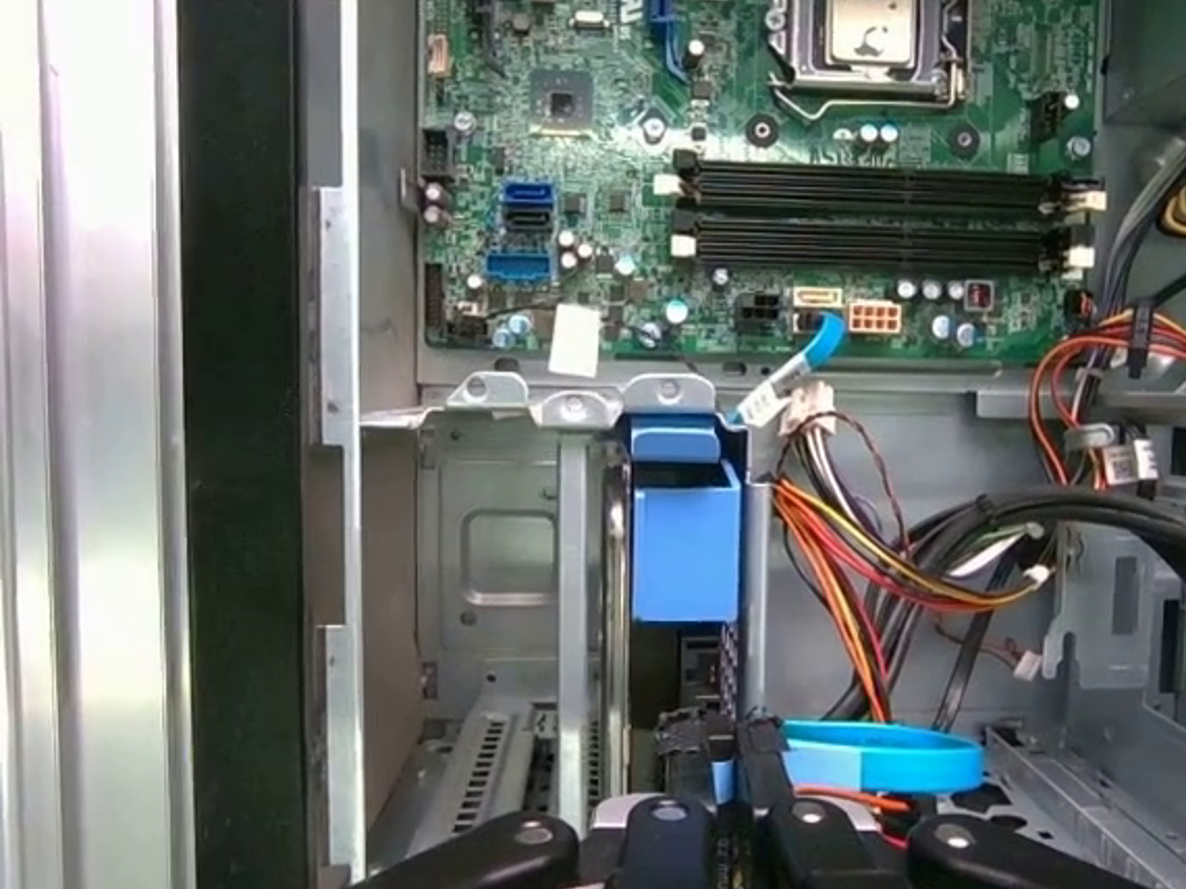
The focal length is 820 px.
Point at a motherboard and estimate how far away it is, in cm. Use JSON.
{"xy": [709, 138], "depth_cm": 29.6}
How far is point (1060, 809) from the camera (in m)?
0.266
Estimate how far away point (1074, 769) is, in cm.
30.6
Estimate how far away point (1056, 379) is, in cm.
29.4
